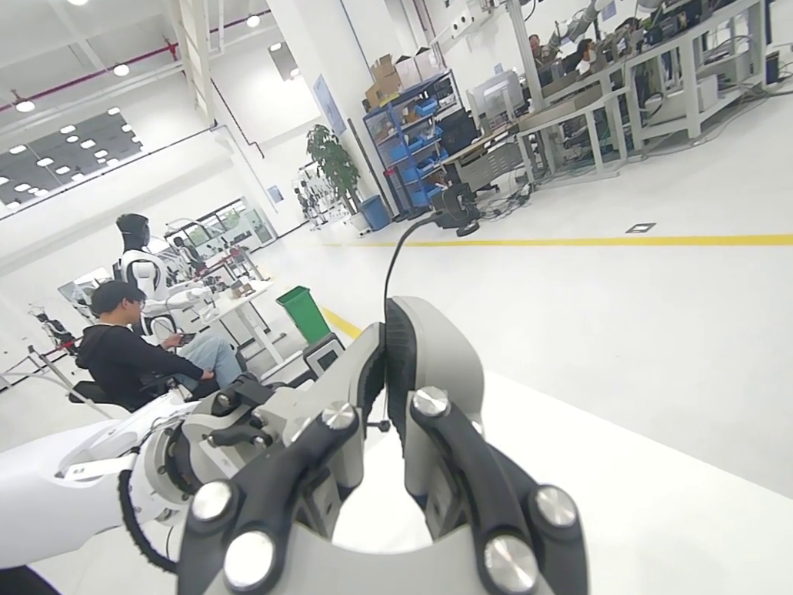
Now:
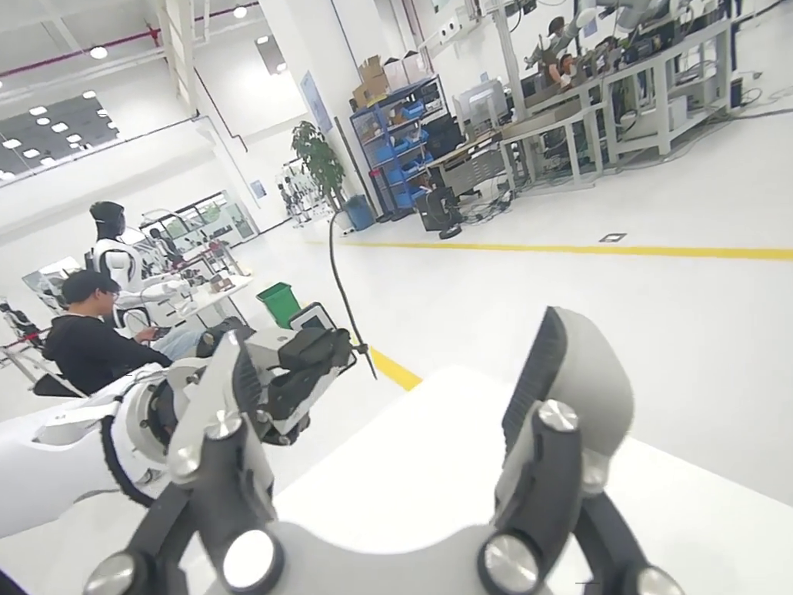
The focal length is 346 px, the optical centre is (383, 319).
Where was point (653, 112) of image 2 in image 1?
[680, 94]
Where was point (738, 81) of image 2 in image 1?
[774, 55]
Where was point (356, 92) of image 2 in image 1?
[369, 93]
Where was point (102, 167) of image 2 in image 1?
[128, 180]
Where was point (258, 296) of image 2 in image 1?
[278, 300]
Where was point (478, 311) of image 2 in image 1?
[498, 309]
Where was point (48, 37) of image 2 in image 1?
[75, 58]
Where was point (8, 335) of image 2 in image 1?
[47, 344]
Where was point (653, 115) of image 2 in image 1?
[680, 97]
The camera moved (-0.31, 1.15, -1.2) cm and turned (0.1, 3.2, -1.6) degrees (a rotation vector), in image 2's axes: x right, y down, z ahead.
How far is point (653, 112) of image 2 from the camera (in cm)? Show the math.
Same point in image 1: (680, 94)
Lens distortion: small
Without the rotation = (680, 94) rotated by (-0.1, -3.2, 1.6) degrees = (653, 113)
Parallax in y = 113 − 112 = 1 px, too small to triangulate
Depth by eye ≈ 297.4 cm
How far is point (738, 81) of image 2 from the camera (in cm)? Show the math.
Same point in image 1: (774, 55)
Lens distortion: small
Without the rotation = (774, 55) rotated by (-0.1, -3.2, 1.6) degrees = (739, 81)
Parallax in x = 739 − 738 = 1 px, too small to triangulate
Depth by eye ≈ 314.3 cm
